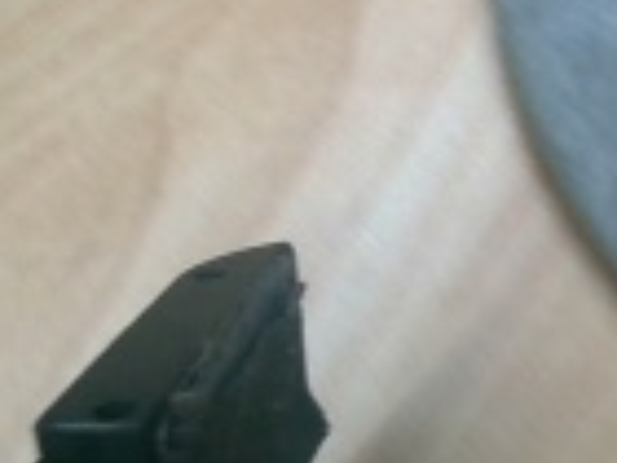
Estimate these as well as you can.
**Find the depth of the spot at pixel 513,68. (in cm)**
About 13.9 cm

**Quick one: depth of the spot at pixel 262,240? (in cm)**
About 13.3 cm

**Next, the distance between the spot at pixel 398,403 and the spot at pixel 394,434. (in cm)**
About 0.4 cm

**the depth at the spot at pixel 566,130? (in cm)**
About 13.2 cm

**Give me the range from the camera to the spot at pixel 398,403. (in cm)**
About 11.9 cm

**Depth reading at the spot at pixel 394,434? (in cm)**
About 11.7 cm

**If you measured straight from the spot at pixel 262,240 to the spot at pixel 513,68 with a ruler, what would you get? (in cm)**
About 4.4 cm

